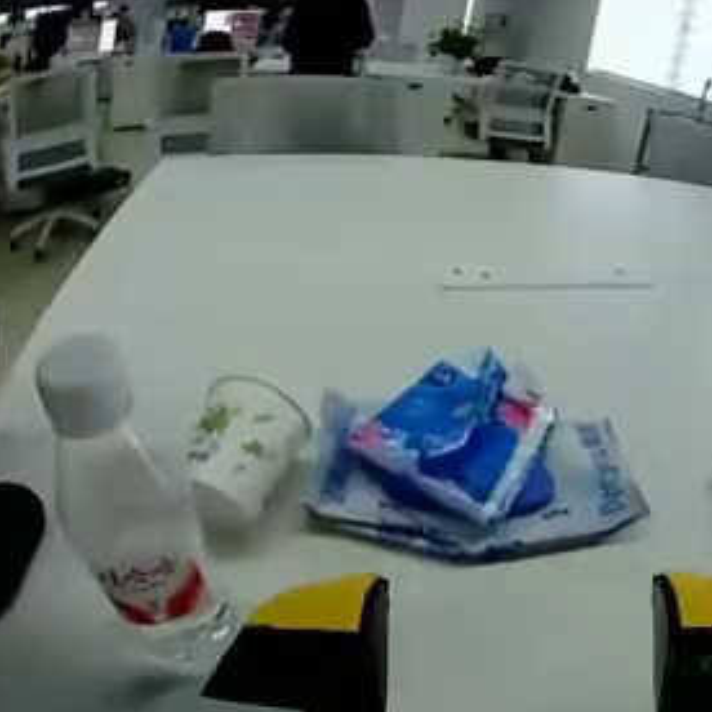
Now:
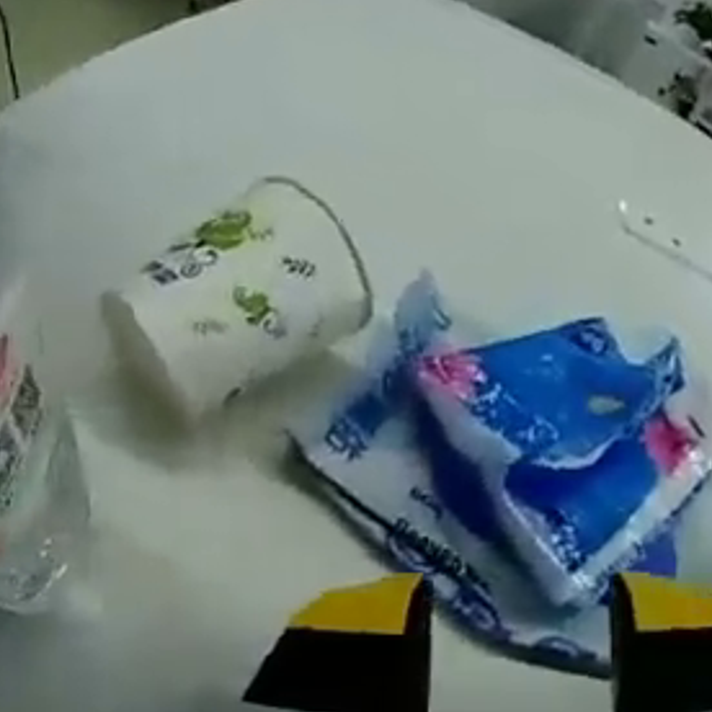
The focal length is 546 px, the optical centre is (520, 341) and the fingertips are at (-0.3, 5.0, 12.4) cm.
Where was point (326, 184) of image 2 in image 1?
[247, 361]
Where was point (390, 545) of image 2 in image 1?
[383, 535]
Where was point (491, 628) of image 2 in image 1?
[456, 552]
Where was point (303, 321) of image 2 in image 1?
[280, 445]
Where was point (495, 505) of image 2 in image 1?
[424, 489]
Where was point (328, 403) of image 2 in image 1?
[314, 481]
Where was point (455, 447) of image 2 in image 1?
[388, 470]
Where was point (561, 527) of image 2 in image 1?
[467, 483]
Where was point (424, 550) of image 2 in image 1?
[401, 529]
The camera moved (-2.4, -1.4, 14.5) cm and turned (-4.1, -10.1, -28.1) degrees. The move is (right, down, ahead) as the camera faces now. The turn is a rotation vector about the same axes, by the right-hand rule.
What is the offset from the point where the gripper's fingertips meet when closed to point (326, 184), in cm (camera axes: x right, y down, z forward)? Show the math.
In image 1: (247, 361)
Lens distortion: too large to triangulate
Depth ≈ 29.7 cm
Right of the camera ≈ -11.4 cm
Down from the camera ≈ -9.2 cm
From the fingertips = (right, down, depth) - fingertips = (-11.4, -9.2, 29.7) - (-0.3, 5.0, 12.4) = (-11.1, -14.2, 17.3) cm
Between the fingers? no
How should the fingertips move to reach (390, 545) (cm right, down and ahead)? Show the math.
In image 1: (383, 535)
Lens distortion: large, but it mostly cancels out here
Corrected for the turn = (383, 535) rotated by (4.1, 10.1, 28.1) degrees = (419, 427)
Parallax in y = 427 - 545 = -118 px
Pixels from centre = 427 - 341 = 86 px
Depth = (focal length · move down - pixels from centre · move ahead) / parallax = (546 · (-1.4) - 86 · 14.5) / (-118) = (-764.4 - 1247) / (-118) = -2011.4 / (-118) = 17.0 cm
Right of the camera ≈ -4.4 cm
Down from the camera ≈ 6.8 cm
From the fingertips = (right, down, depth) - fingertips = (-4.4, 6.8, 17.0) - (-0.3, 5.0, 12.4) = (-4.1, 1.8, 4.6) cm
Between the fingers? no
